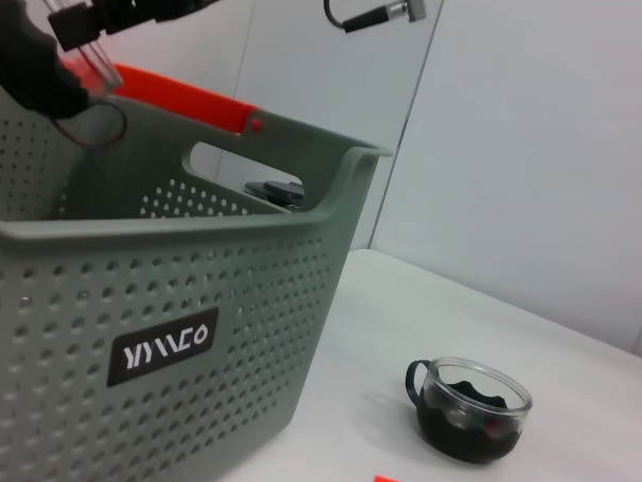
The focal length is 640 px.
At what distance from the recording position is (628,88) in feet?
2.676

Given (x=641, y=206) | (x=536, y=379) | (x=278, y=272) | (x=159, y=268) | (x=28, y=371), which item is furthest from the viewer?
(x=641, y=206)

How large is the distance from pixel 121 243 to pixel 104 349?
43 mm

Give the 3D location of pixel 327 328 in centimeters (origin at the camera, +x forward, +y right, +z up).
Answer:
(62.7, 0.6, -8.6)

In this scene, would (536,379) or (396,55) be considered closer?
(536,379)

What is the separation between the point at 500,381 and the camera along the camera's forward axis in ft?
1.646

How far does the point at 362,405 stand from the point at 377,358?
0.100 metres

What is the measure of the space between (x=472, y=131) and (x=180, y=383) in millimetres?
718

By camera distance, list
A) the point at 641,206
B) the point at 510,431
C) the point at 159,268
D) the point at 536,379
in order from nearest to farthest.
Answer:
the point at 159,268 → the point at 510,431 → the point at 536,379 → the point at 641,206

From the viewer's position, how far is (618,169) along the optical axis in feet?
2.728

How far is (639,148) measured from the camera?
81.8 cm

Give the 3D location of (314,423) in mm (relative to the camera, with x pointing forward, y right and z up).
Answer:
(446, -4, -127)

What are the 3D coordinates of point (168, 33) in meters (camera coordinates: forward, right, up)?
(0.538, -0.127, 0.173)

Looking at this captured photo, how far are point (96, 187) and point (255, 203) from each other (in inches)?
5.29

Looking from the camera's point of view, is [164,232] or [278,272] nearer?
[164,232]

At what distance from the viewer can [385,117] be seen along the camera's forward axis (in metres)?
0.894

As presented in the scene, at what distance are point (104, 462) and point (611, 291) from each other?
75.4 centimetres

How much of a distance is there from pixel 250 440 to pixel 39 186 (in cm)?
25.1

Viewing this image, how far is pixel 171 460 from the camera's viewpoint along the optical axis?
0.297 m

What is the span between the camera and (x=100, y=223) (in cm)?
21.4

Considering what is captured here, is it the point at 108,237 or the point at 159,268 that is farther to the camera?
the point at 159,268

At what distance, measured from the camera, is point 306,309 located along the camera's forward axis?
36.9 cm

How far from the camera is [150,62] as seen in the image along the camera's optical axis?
53.3cm
